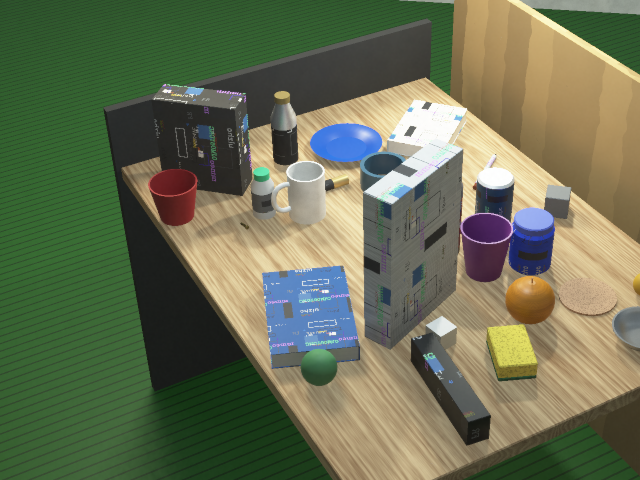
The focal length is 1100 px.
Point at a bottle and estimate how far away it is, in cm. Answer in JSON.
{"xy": [262, 194], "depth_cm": 203.8}
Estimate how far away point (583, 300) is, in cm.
185.2
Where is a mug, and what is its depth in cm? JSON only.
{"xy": [303, 193], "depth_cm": 201.4}
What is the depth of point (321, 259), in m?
1.971
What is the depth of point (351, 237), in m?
2.020
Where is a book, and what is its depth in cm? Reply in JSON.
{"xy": [309, 315], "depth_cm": 180.3}
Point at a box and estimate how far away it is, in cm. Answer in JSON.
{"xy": [204, 136], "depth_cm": 207.6}
